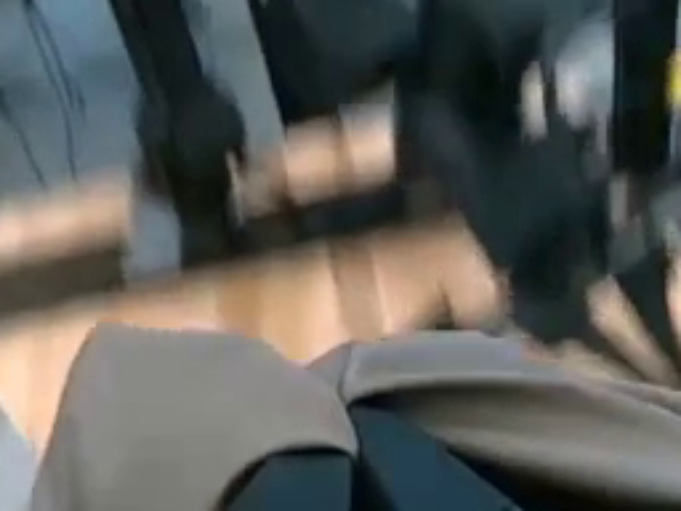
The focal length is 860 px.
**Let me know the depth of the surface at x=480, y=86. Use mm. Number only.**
394

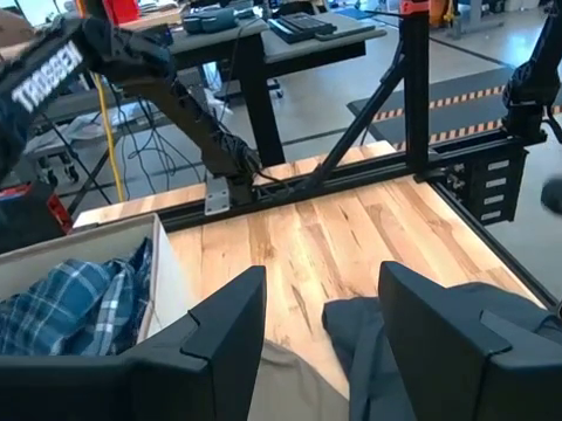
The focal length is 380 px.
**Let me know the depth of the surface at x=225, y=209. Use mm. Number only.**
771

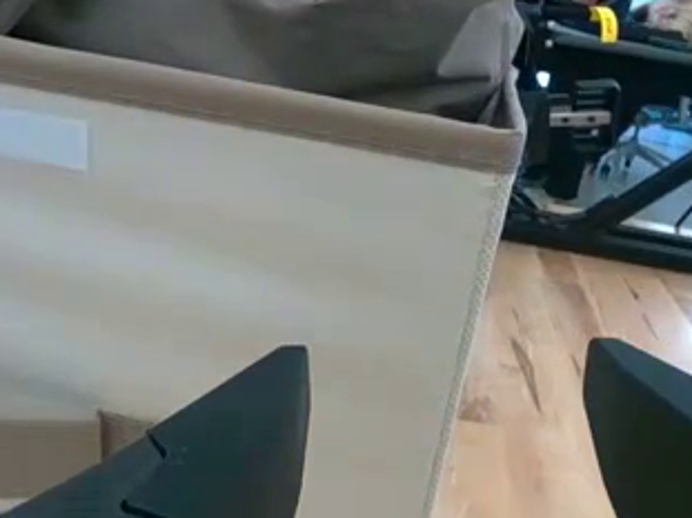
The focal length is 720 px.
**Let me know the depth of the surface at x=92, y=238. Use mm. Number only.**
185

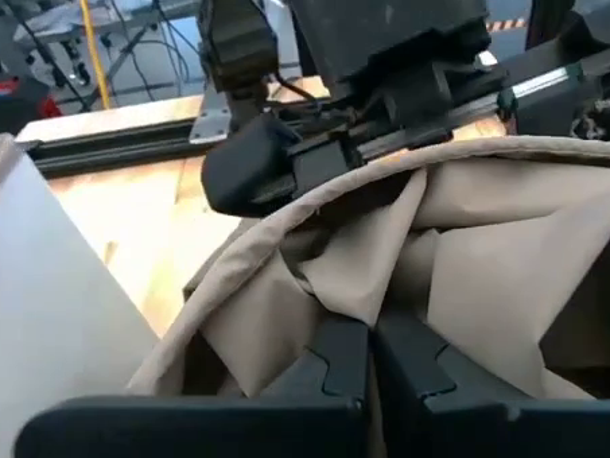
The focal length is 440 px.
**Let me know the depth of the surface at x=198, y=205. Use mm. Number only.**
517

